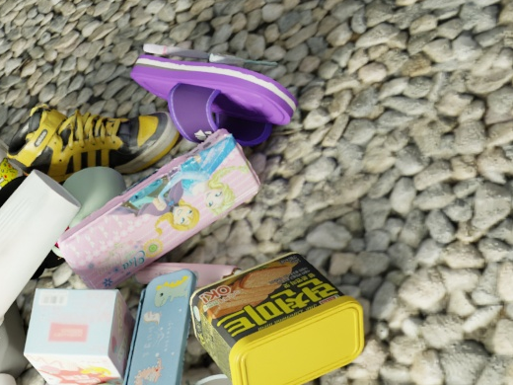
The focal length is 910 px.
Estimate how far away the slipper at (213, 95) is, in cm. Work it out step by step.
Edge pixels: (134, 63), (289, 122)
Physical size across the view ≈ 20.1 cm
Size in the image = sqrt((289 - 134)^2 + (122 - 63)^2) = 166 px
Distance from the camera = focal length * physical size / size in the image = 910 * 20.1 / 166 = 110.2 cm
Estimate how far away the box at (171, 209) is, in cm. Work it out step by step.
Edge pixels: (70, 268), (245, 154)
Physical size across the view ≈ 23.7 cm
Size in the image = sqrt((245 - 70)^2 + (268 - 154)^2) = 209 px
Distance from the camera = focal length * physical size / size in the image = 910 * 23.7 / 209 = 103.2 cm
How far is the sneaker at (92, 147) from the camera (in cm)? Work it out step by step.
Edge pixels: (11, 141), (170, 150)
Physical size across the view ≈ 21.0 cm
Size in the image = sqrt((170 - 11)^2 + (150 - 141)^2) = 159 px
Distance from the camera = focal length * physical size / size in the image = 910 * 21.0 / 159 = 120.2 cm
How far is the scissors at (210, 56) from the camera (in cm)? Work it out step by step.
Edge pixels: (142, 48), (278, 64)
Physical size across the view ≈ 17.0 cm
Size in the image = sqrt((278 - 142)^2 + (64 - 48)^2) = 137 px
Distance from the camera = focal length * physical size / size in the image = 910 * 17.0 / 137 = 112.9 cm
